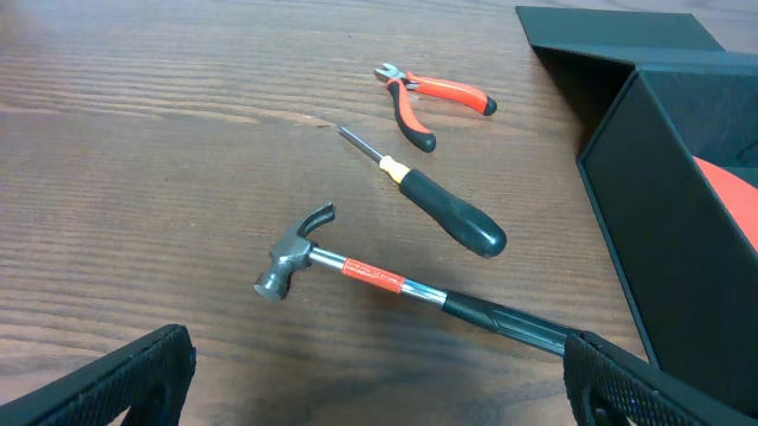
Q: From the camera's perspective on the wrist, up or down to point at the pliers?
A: up
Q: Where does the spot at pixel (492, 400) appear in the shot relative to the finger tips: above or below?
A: below
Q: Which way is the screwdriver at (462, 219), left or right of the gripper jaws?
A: right
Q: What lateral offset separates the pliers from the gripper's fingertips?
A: right: 1.9 cm
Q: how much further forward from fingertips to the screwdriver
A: 13.6 cm
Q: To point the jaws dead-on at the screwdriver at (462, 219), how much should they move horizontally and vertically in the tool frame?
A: right: 4.9 cm, down: 3.2 cm
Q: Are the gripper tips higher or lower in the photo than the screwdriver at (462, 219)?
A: lower
